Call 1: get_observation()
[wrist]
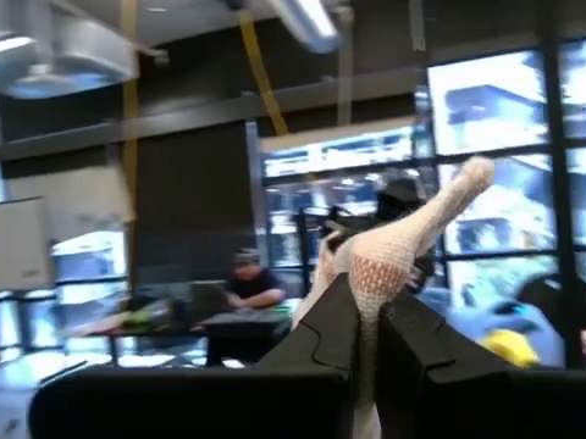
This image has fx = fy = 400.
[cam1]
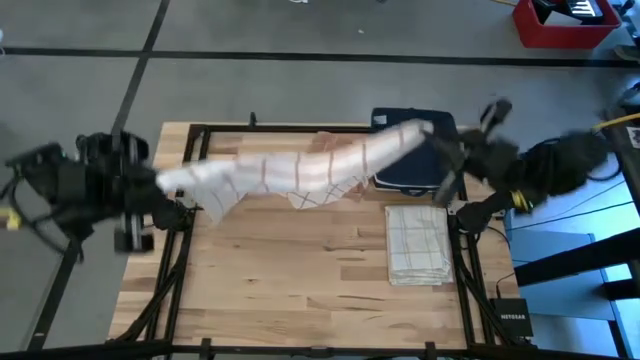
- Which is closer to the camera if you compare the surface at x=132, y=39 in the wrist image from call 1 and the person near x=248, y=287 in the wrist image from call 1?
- The person near x=248, y=287 in the wrist image from call 1.
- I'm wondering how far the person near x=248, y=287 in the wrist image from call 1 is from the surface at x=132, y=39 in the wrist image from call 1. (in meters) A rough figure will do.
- 2.4 m.
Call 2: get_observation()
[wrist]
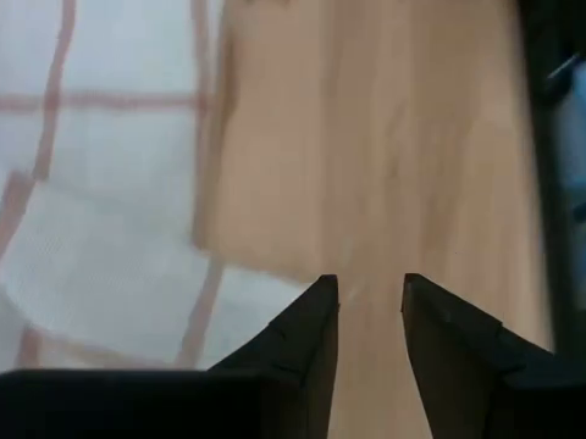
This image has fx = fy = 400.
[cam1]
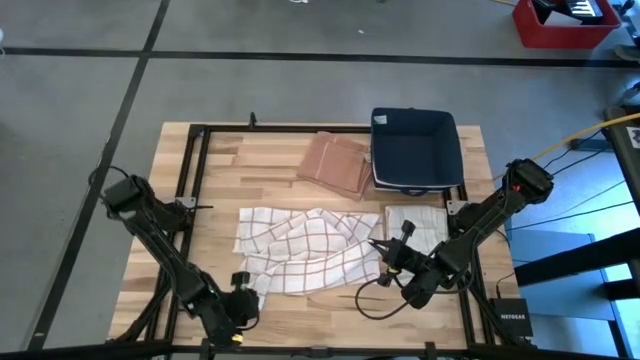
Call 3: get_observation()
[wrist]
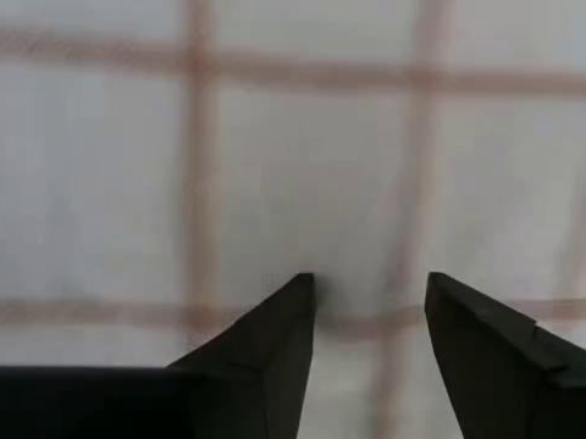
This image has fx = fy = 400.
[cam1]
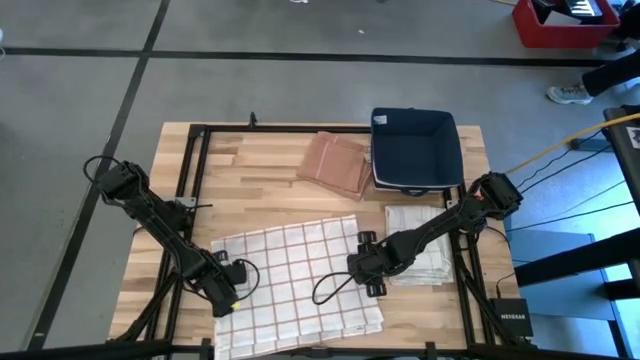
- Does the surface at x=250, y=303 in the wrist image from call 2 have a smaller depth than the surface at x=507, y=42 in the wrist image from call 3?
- No.
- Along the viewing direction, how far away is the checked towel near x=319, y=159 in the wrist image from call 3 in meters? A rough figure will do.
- 0.1 m.
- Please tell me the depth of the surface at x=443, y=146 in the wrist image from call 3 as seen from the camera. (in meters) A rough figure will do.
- 0.1 m.
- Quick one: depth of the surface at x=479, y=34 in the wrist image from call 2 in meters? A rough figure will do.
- 0.2 m.
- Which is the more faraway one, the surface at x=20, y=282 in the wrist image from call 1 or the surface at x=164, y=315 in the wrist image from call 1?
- The surface at x=20, y=282 in the wrist image from call 1.
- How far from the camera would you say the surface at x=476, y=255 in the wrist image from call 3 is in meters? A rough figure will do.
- 0.1 m.
